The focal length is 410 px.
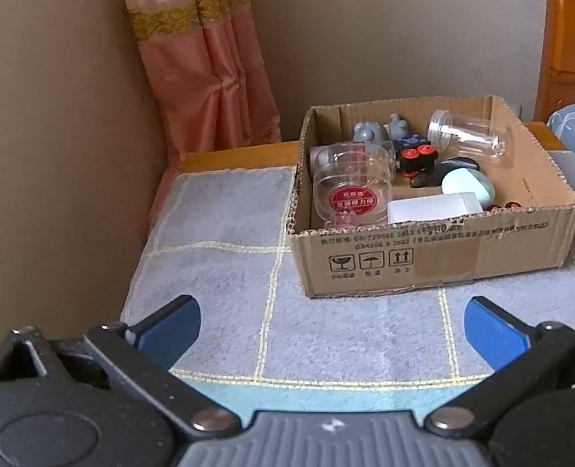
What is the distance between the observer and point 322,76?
1016mm

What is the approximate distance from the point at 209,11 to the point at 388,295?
582mm

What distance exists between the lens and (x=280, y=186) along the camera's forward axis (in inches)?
19.43

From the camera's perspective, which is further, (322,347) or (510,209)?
(322,347)

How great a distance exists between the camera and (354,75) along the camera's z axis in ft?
3.29

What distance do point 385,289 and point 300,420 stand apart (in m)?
0.30

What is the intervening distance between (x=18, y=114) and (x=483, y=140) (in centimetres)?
62.0

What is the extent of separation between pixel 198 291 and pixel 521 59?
1002mm

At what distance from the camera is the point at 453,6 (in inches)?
32.77

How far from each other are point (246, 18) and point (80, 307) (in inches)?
25.11

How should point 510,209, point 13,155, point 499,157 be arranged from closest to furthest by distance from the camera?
1. point 510,209
2. point 499,157
3. point 13,155

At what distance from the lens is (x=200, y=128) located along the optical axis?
2.618ft

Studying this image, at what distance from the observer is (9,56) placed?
0.43 meters

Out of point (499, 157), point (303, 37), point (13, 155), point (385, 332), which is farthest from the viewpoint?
point (303, 37)

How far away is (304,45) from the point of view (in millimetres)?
966

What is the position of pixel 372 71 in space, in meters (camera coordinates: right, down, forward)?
(0.217, -0.421, 0.989)

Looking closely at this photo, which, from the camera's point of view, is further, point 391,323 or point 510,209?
point 391,323

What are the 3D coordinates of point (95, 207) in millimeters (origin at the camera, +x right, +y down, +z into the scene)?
(-334, -40, 650)

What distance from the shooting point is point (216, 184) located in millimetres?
519

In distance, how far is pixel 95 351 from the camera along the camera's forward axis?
3.40 inches

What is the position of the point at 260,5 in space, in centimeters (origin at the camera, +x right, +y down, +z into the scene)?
(-7.9, -56.7, 90.9)

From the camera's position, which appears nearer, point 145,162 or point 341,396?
point 341,396
